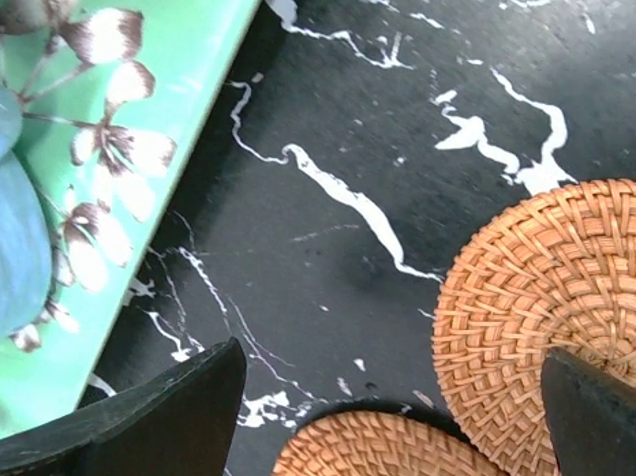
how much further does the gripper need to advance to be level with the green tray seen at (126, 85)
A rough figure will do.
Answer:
about 7 centimetres
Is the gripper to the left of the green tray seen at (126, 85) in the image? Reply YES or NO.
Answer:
NO
